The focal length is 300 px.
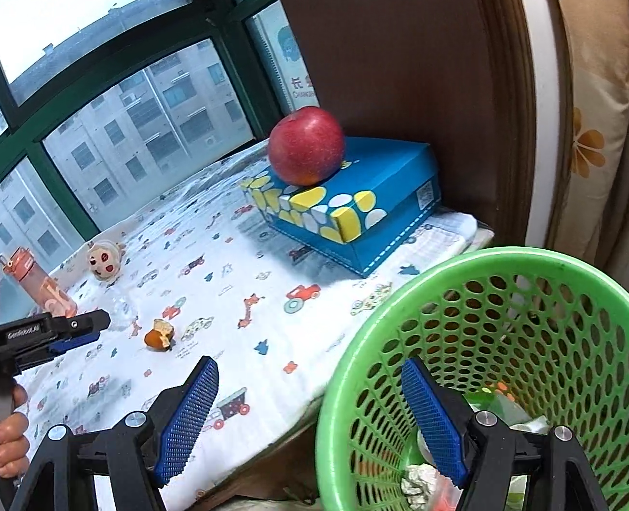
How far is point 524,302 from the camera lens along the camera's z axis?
0.721 feet

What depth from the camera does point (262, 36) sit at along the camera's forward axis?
0.691 meters

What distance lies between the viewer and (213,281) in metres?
0.409

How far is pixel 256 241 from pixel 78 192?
61.6 cm

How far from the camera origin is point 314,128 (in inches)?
11.18

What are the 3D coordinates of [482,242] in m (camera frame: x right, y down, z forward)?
(0.188, -0.019, 0.296)

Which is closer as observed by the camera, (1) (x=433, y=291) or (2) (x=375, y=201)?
(1) (x=433, y=291)

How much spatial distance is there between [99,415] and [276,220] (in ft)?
1.229

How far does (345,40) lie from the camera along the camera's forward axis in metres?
0.301

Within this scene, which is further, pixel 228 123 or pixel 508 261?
pixel 228 123

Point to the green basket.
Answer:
[574,264]

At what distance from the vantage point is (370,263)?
1.003ft

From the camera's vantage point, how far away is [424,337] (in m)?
0.237

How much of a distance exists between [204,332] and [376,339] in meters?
0.227

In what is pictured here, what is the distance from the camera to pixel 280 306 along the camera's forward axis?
318 millimetres

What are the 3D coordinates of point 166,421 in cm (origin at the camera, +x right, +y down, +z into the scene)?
(-4.4, 4.8, 7.0)

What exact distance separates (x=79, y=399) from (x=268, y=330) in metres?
0.344

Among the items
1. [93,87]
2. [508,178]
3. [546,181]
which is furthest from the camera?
[93,87]
